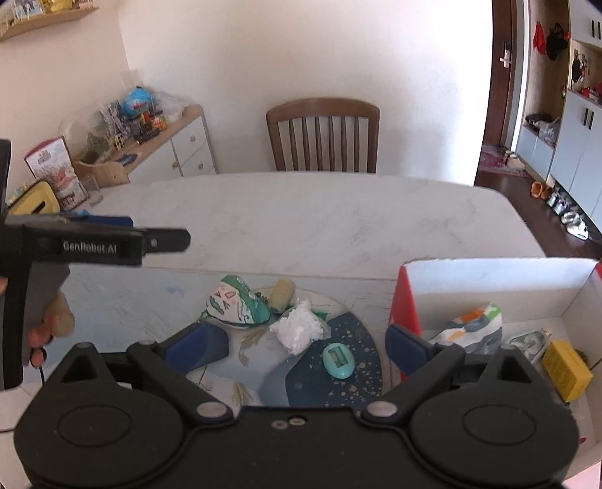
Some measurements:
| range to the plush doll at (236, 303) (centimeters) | 32.0 |
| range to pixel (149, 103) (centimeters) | 105.4 |
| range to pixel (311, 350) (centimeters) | 30.6 |
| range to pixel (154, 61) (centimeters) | 101.5 |
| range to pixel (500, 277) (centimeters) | 24.9 |
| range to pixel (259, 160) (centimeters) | 133.9 |
